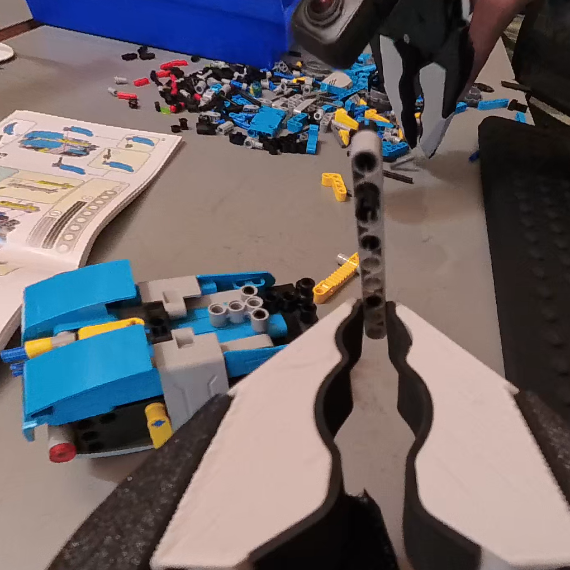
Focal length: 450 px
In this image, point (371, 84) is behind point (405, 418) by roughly 0.438 m.
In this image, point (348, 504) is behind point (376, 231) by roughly 0.062 m.
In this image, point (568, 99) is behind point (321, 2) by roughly 0.585 m.
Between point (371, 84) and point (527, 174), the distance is 0.226 m.
